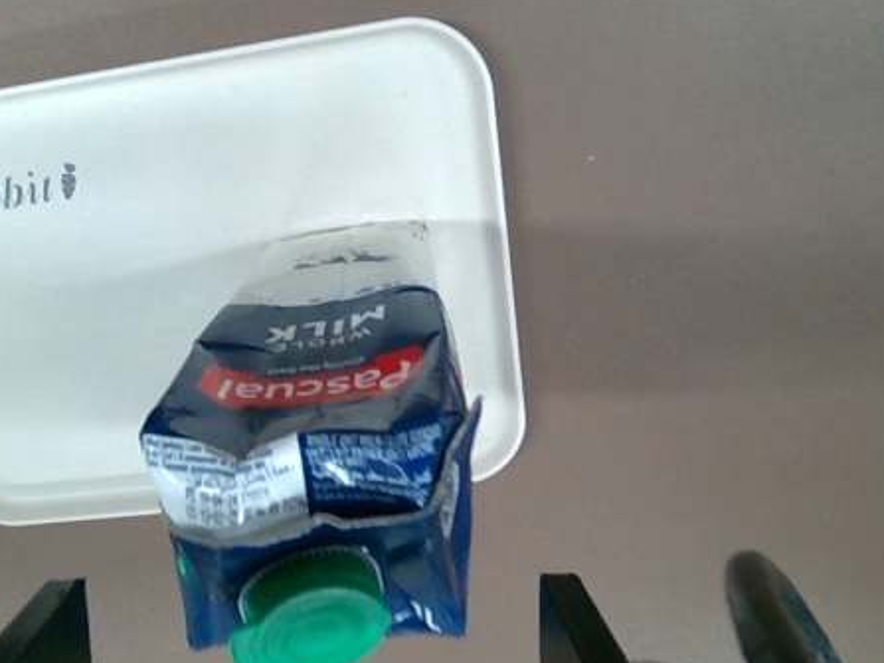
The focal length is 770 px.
how far to the white tray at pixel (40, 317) from the fingertips
A rough figure will do. Say it as you would aloud.
twenty-four centimetres
